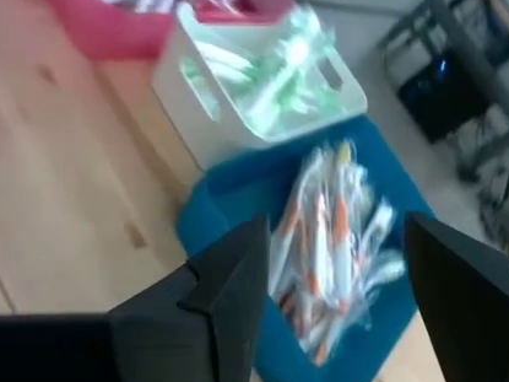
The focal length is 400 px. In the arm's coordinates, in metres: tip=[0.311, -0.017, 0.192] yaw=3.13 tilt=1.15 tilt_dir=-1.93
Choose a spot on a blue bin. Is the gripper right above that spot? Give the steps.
Blue bin: pixel (243, 189)
Spot straight below the gripper: (120, 369)
Error right in the image ~ 0.067 m
Error up in the image ~ 0.160 m
Image right, in the arm's axes = (cos(yaw), sin(yaw)) = (cos(3.13), sin(3.13)) = (-1.000, 0.012)
Image up, in the arm's axes = (-sin(yaw), cos(yaw)) = (-0.012, -1.000)
Move = error right * image right + error up * image up = 0.067 * (-1.000, 0.012) + 0.160 * (-0.012, -1.000) = (-0.069, -0.159) m
Target = tip + move = (0.311, -0.017) + (-0.069, -0.159) = (0.242, -0.176) m
Length of the move = sqrt((-0.069)**2 + (-0.159)**2) = 0.173 m
Lined up (within 0.02 m)? 0.173 >= 0.02, so no
